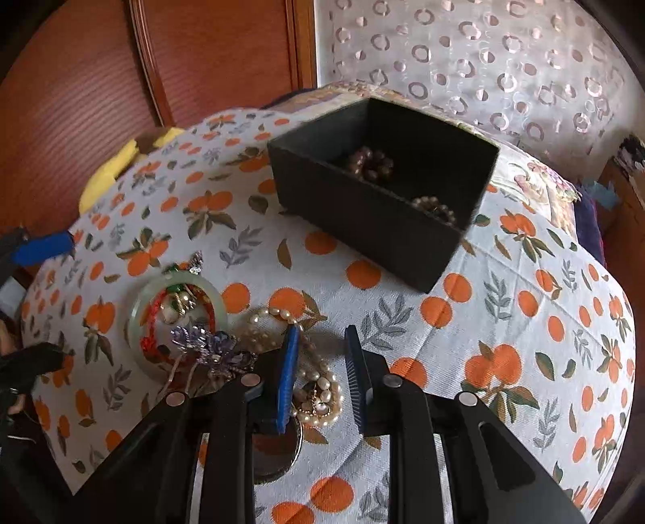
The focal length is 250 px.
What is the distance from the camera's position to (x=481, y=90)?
110.3 cm

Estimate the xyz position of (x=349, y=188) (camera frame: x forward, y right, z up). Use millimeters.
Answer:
(121, 14, 43)

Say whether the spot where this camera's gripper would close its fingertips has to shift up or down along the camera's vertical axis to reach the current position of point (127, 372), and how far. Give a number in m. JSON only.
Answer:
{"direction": "down", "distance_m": 0.030}

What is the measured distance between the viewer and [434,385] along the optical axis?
11.2cm

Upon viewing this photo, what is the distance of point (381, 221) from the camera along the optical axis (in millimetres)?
123

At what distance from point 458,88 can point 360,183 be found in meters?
1.925

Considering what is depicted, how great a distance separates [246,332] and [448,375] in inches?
4.52

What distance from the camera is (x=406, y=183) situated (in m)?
0.193

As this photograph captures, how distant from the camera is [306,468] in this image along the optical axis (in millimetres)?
92

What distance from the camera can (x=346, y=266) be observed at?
154 millimetres

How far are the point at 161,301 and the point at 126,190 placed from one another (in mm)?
203

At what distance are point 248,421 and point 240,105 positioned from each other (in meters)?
1.110

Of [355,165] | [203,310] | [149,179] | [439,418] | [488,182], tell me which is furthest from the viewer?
[149,179]

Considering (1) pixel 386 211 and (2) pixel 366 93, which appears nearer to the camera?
(1) pixel 386 211

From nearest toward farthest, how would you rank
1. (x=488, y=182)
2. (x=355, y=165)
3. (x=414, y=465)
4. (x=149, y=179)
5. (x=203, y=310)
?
(x=414, y=465), (x=488, y=182), (x=203, y=310), (x=355, y=165), (x=149, y=179)

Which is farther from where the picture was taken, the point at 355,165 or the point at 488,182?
the point at 355,165

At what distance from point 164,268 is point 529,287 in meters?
0.275

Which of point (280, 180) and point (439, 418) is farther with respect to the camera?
point (280, 180)

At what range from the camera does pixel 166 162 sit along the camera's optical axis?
252mm

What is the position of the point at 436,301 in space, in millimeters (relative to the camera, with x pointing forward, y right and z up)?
(138, 70, -18)

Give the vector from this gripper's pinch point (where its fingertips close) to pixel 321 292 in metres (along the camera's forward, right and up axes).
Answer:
(0.016, -0.001, 0.024)

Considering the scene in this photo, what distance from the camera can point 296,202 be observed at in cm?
16.7

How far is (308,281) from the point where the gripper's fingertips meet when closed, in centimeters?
3.8

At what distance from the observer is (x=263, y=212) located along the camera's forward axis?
0.184 metres

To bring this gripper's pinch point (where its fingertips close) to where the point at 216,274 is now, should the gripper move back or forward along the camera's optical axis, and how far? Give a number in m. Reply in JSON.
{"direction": "forward", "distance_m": 0.026}

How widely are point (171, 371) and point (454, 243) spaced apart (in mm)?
156

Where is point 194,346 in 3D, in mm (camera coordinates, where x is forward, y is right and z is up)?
(115, -67, -39)
